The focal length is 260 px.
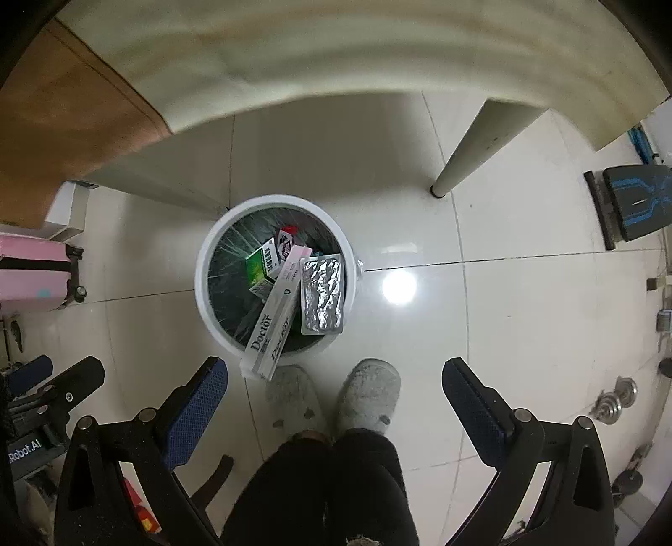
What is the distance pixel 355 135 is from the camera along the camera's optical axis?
546 millimetres

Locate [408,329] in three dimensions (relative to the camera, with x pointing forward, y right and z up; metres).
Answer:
(0.527, 0.157, -0.093)

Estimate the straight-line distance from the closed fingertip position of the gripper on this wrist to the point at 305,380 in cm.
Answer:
44.3

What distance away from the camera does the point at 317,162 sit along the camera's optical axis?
549mm

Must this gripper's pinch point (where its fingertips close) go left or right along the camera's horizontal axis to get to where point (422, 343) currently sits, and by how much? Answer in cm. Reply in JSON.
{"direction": "right", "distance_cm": 19.0}

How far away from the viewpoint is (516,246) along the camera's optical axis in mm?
509

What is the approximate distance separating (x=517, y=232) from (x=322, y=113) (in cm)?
56.9

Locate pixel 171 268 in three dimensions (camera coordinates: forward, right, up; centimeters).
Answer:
(57.7, -41.9, 4.4)

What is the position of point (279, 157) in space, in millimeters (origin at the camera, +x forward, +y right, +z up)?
(556, -127, 305)

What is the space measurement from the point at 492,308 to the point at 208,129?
0.889 m

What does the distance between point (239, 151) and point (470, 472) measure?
104.6 cm

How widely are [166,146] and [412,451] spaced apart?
1088mm

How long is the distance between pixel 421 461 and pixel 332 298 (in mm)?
500

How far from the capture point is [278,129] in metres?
0.559

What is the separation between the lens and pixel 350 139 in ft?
1.793

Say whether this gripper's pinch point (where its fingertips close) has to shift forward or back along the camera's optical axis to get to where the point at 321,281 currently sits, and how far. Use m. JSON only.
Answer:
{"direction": "forward", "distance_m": 0.213}

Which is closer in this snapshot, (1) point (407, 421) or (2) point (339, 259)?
(2) point (339, 259)

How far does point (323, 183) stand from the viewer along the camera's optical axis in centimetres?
54.7

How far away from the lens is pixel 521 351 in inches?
19.63

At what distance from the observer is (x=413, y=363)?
52.3 cm

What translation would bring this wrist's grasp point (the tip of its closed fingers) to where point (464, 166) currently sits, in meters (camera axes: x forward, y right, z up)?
(0.236, 0.220, 0.238)

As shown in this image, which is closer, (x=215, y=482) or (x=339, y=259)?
(x=339, y=259)

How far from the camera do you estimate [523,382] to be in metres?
0.493

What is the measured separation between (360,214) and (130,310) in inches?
27.01
